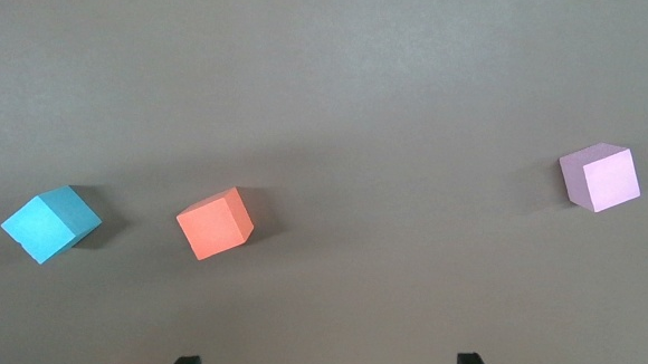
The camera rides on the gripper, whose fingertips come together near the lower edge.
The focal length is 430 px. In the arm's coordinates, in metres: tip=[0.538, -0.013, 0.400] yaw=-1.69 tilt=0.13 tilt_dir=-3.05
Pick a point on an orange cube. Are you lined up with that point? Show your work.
Orange cube: at (217, 223)
Going straight down, the gripper lands at: (339, 174)
Offset right in the image: about -0.143 m
Offset up in the image: about -0.045 m
Image right, in the arm's axes = (cos(yaw), sin(yaw)) = (cos(-1.69), sin(-1.69)) = (-0.119, -0.993)
Image up, in the arm's axes = (-sin(yaw), cos(yaw)) = (0.993, -0.119)
Move = offset right * image right + offset up * image up = -0.143 * (-0.119, -0.993) + (-0.045) * (0.993, -0.119) = (-0.028, 0.147) m
New position = tip + move = (0.538, -0.013) + (-0.028, 0.147) = (0.510, 0.134) m
Length of the move = sqrt((-0.028)^2 + 0.147^2) = 0.150 m
Lined up (within 0.02 m)? 0.150 >= 0.02, so no
